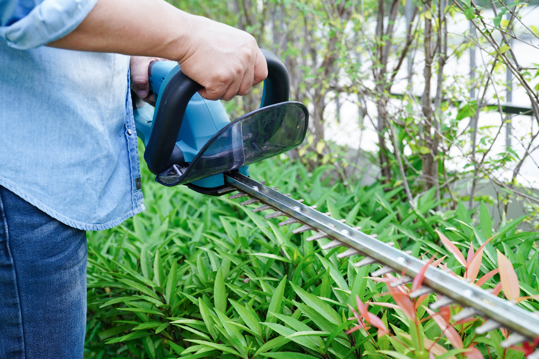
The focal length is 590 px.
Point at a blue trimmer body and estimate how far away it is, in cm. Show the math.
Position in the image: (209, 129)
Endpoints: (138, 134), (306, 119)
Size in the image = sqrt((306 - 138)^2 + (134 - 119)^2) = 169 px
True size: about 21.9 cm
Depth = focal length * true size / size in the image = 590 * 21.9 / 169 = 76.5 cm
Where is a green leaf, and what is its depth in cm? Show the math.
Position in the image: (288, 356)
Endpoints: (260, 354), (317, 358)
Size in the image = sqrt((317 - 260)^2 + (358 - 354)^2) = 57 px
True size: about 7.8 cm
Depth = focal length * true size / size in the image = 590 * 7.8 / 57 = 80.7 cm
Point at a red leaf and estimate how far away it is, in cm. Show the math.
Position in the image: (507, 277)
Endpoints: (499, 251), (514, 298)
Size in the image = sqrt((514 - 499)^2 + (298 - 251)^2) = 49 px
True size: about 5.6 cm
Depth = focal length * true size / size in the image = 590 * 5.6 / 49 = 67.4 cm
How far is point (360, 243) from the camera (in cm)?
68.5
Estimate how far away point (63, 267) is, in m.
0.718
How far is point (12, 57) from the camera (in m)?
0.656
